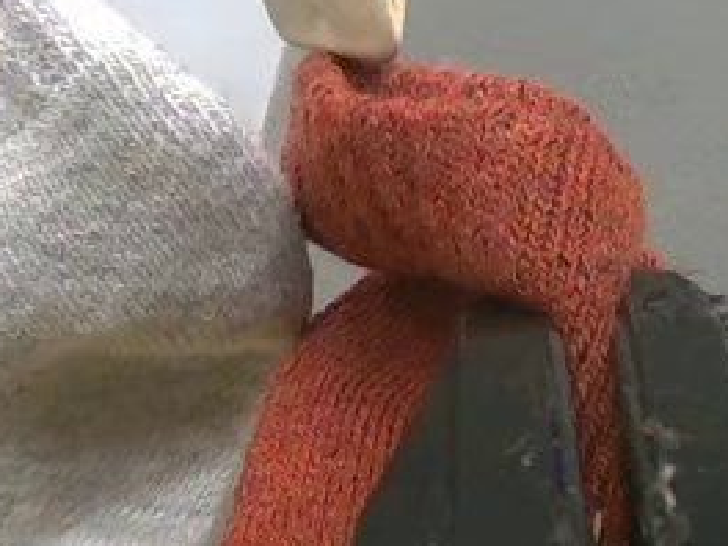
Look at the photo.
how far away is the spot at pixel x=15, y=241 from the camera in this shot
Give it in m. Approx. 0.099 m
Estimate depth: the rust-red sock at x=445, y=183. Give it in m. Approx. 0.088 m
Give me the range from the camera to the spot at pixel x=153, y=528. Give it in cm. Approx. 11.1 cm
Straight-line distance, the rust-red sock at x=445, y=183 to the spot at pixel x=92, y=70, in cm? Approx. 3.2 cm
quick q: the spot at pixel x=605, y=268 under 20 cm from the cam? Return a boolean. True
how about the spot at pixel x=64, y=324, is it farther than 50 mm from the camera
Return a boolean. True
